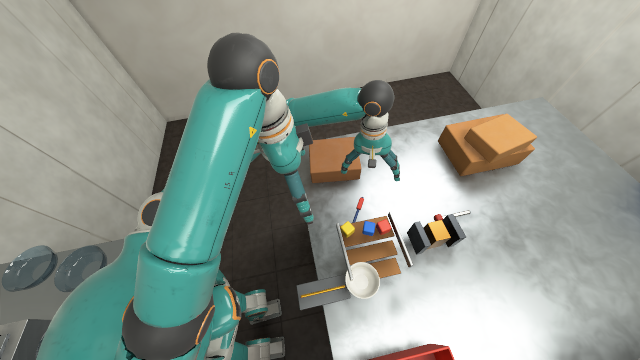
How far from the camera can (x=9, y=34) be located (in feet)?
3.85

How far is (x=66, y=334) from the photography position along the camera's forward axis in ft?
1.27

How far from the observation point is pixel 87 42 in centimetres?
164.7

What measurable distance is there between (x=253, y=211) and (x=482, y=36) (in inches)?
101.53

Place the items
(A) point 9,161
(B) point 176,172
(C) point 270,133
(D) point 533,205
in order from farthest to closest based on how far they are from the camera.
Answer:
(A) point 9,161 > (D) point 533,205 > (C) point 270,133 > (B) point 176,172

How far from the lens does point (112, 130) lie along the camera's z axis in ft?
5.62

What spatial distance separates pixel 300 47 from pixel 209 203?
2.26 meters

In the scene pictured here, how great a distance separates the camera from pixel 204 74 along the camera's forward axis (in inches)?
84.62

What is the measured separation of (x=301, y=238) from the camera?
1725mm

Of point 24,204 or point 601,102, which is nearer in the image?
point 24,204

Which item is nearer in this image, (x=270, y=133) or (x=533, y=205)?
(x=270, y=133)

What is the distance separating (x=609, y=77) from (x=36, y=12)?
3318 mm

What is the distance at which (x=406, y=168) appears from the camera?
98.9cm

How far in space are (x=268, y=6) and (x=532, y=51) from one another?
2030 mm

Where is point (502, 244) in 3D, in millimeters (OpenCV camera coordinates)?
(622, 220, 802)

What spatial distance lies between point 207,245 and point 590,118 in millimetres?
2284

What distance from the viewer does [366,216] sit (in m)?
0.88

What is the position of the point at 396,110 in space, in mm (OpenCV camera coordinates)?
(777, -706, 2390)

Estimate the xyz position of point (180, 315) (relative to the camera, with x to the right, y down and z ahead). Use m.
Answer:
(-0.145, 0.141, 0.245)

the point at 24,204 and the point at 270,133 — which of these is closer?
the point at 270,133

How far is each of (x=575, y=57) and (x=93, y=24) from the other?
10.822 ft

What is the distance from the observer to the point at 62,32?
1.47m

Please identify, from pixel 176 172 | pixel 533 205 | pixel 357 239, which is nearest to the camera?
pixel 176 172
